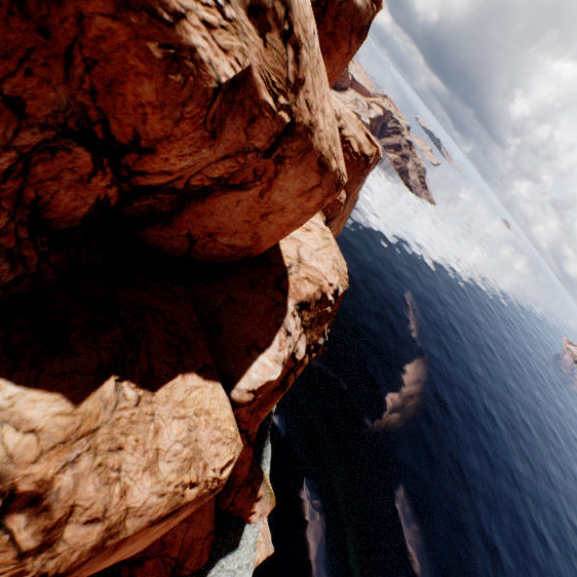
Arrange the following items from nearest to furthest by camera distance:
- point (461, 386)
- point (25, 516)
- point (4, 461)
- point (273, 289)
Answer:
point (4, 461) → point (25, 516) → point (273, 289) → point (461, 386)

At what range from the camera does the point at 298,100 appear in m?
12.7

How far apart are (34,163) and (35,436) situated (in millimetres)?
6752

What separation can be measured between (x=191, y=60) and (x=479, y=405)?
80.8 meters

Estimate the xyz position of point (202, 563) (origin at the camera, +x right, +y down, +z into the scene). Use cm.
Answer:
(-576, 1830, 2255)

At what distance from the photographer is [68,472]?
873 cm

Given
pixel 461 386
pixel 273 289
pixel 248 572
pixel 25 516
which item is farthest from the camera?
pixel 461 386

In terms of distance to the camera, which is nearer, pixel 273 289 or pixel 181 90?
pixel 181 90

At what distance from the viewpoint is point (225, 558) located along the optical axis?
80.1 feet

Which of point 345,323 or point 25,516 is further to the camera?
point 345,323

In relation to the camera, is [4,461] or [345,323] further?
[345,323]

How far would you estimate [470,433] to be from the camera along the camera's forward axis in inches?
2412

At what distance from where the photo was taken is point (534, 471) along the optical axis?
71.7 meters

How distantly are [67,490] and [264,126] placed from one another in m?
12.2

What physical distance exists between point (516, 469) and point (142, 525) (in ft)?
260

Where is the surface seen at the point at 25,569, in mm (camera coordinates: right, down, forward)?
(-6427, 6823, 8139)

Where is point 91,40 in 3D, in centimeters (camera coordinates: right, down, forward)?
(-453, -572, 727)

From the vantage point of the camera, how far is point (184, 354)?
1360cm

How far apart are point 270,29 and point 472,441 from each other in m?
69.7

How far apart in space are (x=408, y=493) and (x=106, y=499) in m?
43.1

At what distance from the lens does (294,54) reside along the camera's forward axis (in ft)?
38.9

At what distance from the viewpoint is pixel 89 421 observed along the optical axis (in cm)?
941

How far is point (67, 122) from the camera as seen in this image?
7.91 meters
